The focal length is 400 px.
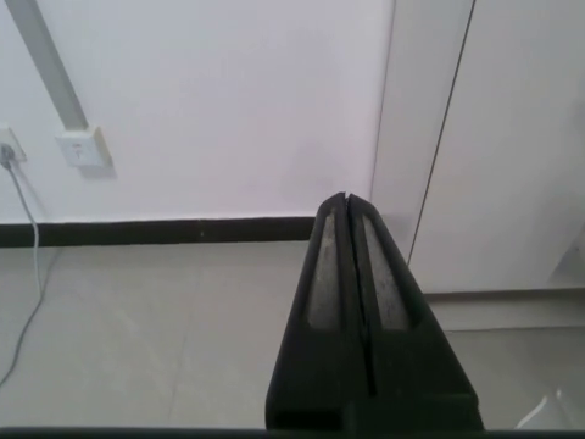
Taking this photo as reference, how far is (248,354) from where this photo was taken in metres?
0.795

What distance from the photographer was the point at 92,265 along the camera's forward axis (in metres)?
0.948

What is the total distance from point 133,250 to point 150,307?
17.5 cm

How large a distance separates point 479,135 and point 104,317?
800 mm

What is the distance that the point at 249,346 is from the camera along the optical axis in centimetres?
80.5

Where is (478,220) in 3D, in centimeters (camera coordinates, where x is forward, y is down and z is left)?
(59.4, 0.1, -28.3)

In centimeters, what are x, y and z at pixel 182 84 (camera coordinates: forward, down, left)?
(74.8, -25.0, 20.7)

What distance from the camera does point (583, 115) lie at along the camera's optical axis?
480mm

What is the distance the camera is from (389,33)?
2.280ft

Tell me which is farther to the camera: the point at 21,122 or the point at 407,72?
the point at 21,122

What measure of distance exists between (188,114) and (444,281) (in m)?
0.576

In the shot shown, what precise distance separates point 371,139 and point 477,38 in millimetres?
415

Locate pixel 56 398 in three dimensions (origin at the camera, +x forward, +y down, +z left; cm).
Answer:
(74.5, 33.2, 43.9)

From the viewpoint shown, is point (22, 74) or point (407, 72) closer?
point (407, 72)

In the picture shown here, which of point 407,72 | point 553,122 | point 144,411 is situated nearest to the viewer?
point 553,122

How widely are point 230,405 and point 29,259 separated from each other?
61.5cm

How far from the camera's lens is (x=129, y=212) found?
935mm

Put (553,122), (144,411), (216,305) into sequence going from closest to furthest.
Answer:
(553,122)
(144,411)
(216,305)

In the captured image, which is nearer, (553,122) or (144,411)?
(553,122)

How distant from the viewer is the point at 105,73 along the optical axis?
733 millimetres

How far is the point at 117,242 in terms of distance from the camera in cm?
97.2

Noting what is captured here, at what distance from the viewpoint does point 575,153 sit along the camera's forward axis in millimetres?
516

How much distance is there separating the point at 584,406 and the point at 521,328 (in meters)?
0.178
